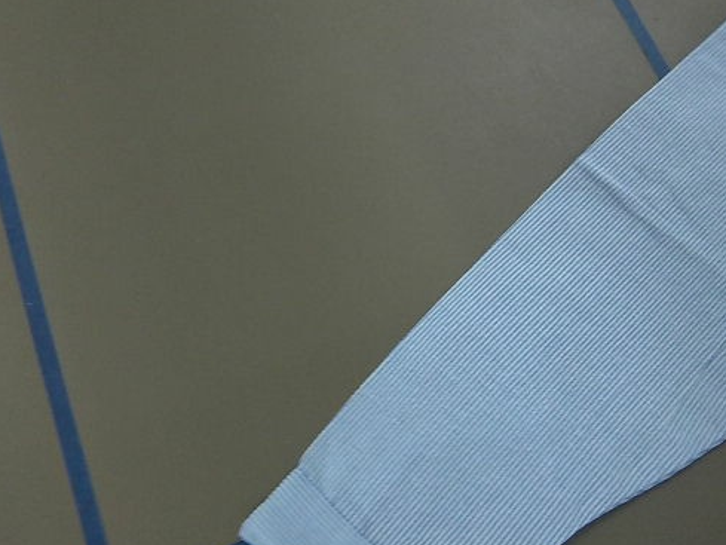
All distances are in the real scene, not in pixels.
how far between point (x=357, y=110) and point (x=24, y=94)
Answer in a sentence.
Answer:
The direct distance between point (x=357, y=110) and point (x=24, y=94) works out to 7.9 inches.
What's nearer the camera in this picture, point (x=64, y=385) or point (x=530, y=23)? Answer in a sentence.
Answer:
Between point (x=64, y=385) and point (x=530, y=23), the lens is nearest to point (x=64, y=385).
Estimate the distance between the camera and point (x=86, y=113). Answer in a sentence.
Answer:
In camera coordinates, point (x=86, y=113) has a depth of 16.5 inches.
